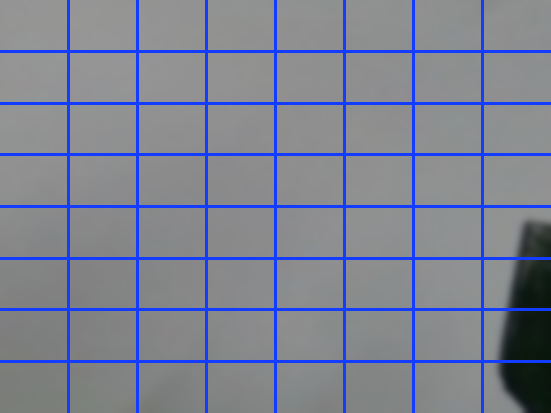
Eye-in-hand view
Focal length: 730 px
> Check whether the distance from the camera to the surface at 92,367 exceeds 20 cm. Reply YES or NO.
NO
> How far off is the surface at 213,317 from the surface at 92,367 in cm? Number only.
2.7
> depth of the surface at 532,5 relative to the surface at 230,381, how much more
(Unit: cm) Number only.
6.1
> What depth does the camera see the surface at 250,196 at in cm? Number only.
16.8
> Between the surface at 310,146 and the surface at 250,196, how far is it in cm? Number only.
2.0
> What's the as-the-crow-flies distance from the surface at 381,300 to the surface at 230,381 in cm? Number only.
3.4
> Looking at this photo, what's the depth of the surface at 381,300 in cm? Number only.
15.2
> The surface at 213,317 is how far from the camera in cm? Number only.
15.0
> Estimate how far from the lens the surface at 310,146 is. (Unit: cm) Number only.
17.7
